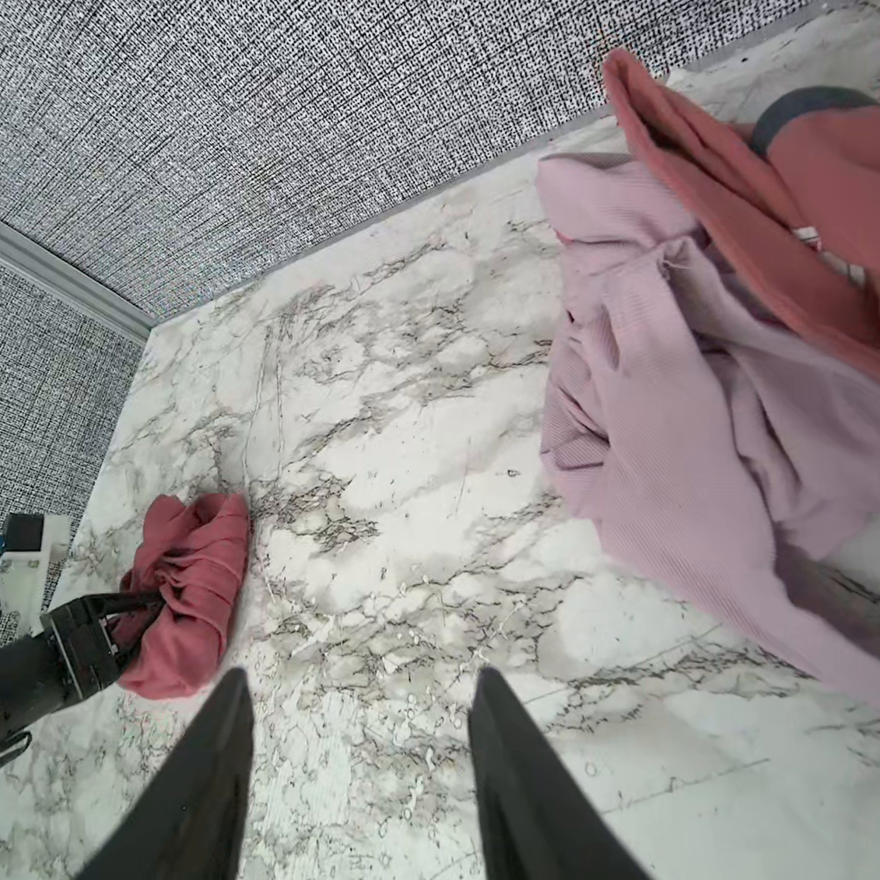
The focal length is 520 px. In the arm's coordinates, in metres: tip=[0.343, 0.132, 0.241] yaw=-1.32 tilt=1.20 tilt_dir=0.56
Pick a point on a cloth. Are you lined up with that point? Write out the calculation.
Cloth: pixel (195, 540)
Spot straight below the gripper: (665, 758)
Error right in the image ≈ -0.336 m
Error up in the image ≈ 0.169 m
Image right, in the arm's axes = (cos(yaw), sin(yaw)) = (cos(-1.32), sin(-1.32)) = (0.248, -0.969)
Image up, in the arm's axes = (-sin(yaw), cos(yaw)) = (0.969, 0.248)
Move = error right × image right + error up × image up = -0.336 × (0.248, -0.969) + 0.169 × (0.969, 0.248) = (0.080, 0.367) m
Goal = tip + move = (0.343, 0.132) + (0.080, 0.367) = (0.423, 0.499) m
Distance to move = √(0.080² + 0.367²) = 0.376 m
Lined up (within 0.02 m)? 0.376 ≥ 0.02, so no
